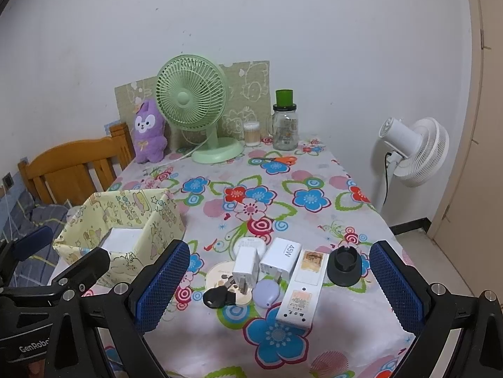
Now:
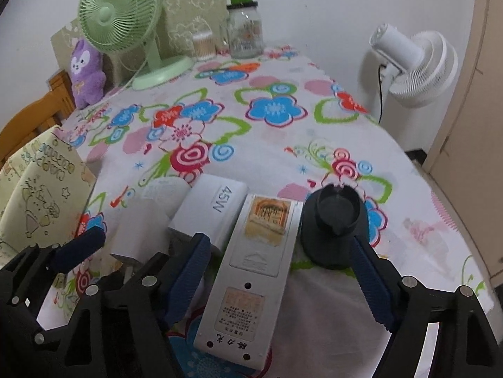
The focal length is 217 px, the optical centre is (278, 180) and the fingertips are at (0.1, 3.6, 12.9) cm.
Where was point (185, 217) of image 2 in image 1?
[270, 258]
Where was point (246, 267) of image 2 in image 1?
[302, 281]
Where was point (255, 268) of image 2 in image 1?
[306, 282]
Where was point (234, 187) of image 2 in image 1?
[295, 245]
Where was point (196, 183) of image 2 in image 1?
[273, 242]
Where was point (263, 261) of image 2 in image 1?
[310, 278]
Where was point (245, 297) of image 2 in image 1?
[302, 294]
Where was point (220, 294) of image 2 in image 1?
[290, 293]
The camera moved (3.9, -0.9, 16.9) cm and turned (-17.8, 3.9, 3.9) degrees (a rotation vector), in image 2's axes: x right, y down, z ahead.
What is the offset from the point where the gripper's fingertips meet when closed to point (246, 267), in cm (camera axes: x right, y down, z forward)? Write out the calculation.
In image 1: (302, 281)
Lens distortion: too large to triangulate
Depth ≈ 12.7 cm
Right of the camera ≈ -2.1 cm
Down from the camera ≈ 5.5 cm
From the fingertips = (right, down, depth) − fingertips = (-2.1, 5.5, 12.7) − (0.1, 3.6, 12.9) = (-2.2, 1.9, -0.2) cm
Would closing now pinch that exact spot? maybe
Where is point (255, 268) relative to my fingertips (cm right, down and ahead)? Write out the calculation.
In image 1: (306, 282)
Lens distortion: too large to triangulate
Depth ≈ 12.7 cm
Right of the camera ≈ -1.5 cm
Down from the camera ≈ 5.5 cm
From the fingertips = (right, down, depth) − fingertips = (-1.5, 5.5, 12.7) − (0.1, 3.6, 12.9) = (-1.6, 1.9, -0.2) cm
Would closing now pinch that exact spot? maybe
